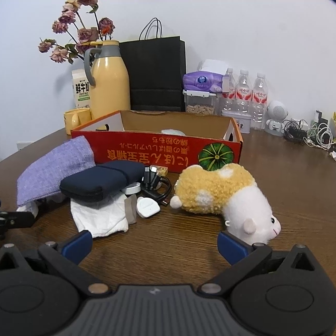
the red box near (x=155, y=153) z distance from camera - 334 millimetres
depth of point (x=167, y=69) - 610 millimetres
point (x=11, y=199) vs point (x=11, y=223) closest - Point (x=11, y=223)
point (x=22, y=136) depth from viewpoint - 1079 millimetres
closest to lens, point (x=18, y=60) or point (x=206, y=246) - Point (x=206, y=246)
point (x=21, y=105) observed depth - 964 millimetres
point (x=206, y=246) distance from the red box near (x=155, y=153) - 191 millimetres
